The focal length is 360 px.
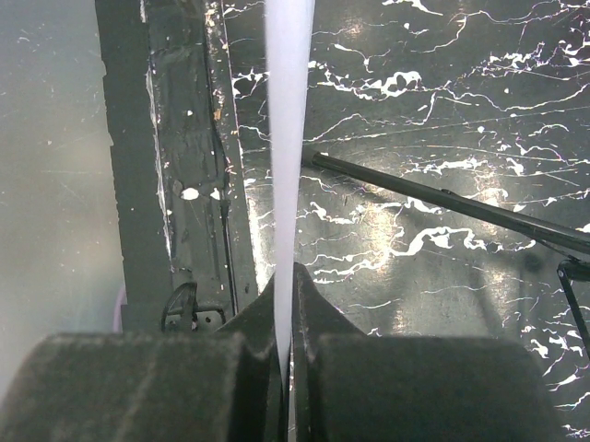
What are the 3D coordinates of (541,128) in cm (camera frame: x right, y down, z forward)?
(25.8, -10.1, 37.4)

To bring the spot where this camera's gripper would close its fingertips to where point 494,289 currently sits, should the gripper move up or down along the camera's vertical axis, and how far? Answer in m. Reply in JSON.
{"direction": "down", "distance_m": 0.048}

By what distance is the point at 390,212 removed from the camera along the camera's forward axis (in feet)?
1.258

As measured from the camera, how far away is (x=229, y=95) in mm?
401

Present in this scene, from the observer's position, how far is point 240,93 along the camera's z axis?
1.302ft

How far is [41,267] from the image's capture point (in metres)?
0.409

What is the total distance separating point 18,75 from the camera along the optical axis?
0.416m

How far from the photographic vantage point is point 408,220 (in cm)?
38.2

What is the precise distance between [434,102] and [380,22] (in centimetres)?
10.6

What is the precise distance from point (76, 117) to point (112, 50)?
3.45 inches

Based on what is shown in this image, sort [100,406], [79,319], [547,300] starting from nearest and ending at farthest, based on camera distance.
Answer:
[100,406], [547,300], [79,319]

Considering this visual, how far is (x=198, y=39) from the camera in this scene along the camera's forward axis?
40.6 cm

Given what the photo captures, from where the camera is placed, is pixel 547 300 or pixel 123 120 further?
pixel 123 120

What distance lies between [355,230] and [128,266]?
254 millimetres

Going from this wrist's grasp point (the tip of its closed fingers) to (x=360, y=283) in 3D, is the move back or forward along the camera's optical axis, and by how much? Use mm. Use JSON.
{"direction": "forward", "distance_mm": 235}

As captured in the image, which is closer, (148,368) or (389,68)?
(148,368)

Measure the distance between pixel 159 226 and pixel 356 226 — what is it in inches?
8.49

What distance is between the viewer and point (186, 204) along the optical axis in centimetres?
40.1

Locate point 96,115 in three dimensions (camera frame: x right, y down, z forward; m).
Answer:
(-0.227, -0.124, 0.408)

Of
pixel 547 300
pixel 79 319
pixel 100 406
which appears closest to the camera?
pixel 100 406

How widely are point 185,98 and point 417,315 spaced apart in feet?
1.139

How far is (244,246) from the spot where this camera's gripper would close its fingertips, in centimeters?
25.4

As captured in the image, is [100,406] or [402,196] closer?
[100,406]

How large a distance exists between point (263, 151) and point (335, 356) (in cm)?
37.4

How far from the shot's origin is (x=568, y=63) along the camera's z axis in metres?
0.374

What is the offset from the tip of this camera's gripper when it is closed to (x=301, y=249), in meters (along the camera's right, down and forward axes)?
(0.008, 0.006, 0.240)

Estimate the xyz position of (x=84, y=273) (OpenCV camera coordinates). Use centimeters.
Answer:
(-23.9, 5.5, 40.5)
